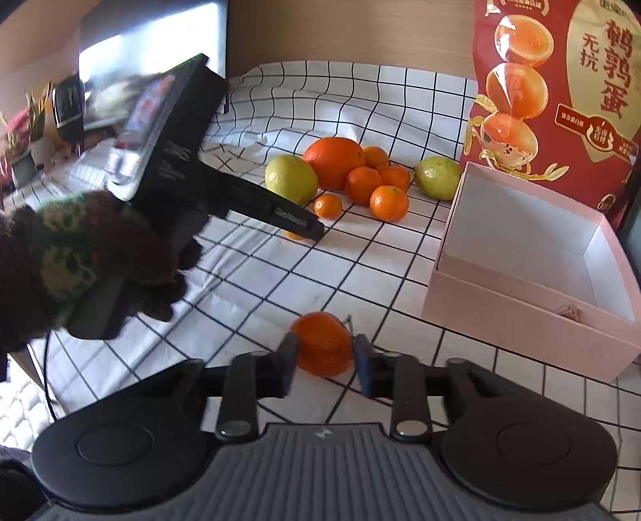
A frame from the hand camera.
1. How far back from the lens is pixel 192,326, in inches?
8.9in.
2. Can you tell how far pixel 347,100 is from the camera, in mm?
444mm.
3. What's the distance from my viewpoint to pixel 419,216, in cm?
34.4cm.
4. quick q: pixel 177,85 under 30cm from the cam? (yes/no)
Yes.
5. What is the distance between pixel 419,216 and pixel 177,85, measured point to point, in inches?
11.6in.
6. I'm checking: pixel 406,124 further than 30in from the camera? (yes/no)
No.
